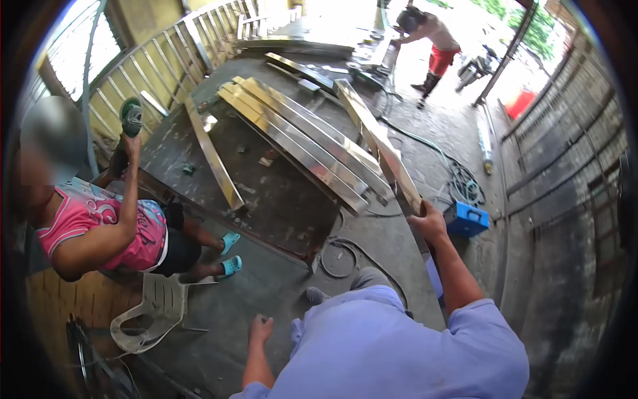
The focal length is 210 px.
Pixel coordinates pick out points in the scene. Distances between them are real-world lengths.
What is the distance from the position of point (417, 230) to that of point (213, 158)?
0.82 meters

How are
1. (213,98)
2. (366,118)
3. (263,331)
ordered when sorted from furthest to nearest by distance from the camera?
1. (213,98)
2. (366,118)
3. (263,331)

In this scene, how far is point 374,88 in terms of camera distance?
101.1 centimetres

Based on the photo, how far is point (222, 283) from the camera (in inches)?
50.79

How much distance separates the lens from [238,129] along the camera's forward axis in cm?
87.5

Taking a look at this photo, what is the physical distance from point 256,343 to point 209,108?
120.1 centimetres

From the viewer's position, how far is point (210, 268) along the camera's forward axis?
3.943ft

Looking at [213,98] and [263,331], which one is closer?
[263,331]

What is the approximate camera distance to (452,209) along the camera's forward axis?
4.391 feet

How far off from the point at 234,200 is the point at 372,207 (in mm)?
1053

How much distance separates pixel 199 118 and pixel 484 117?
10.723 ft

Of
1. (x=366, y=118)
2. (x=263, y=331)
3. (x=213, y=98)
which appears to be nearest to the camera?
(x=263, y=331)

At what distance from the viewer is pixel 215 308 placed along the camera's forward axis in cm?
120.0

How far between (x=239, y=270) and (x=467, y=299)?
1.40m

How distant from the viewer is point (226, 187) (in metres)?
0.73

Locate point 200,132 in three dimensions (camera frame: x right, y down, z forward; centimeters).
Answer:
(-59.6, -34.1, 82.0)

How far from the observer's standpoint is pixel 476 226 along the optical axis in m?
1.30

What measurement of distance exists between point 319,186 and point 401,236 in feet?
3.12

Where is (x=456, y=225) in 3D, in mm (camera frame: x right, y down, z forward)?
(1028, 176, 1337)

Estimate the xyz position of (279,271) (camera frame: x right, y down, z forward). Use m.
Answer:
(-0.305, 0.478, 1.340)

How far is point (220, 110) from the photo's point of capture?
96.1cm
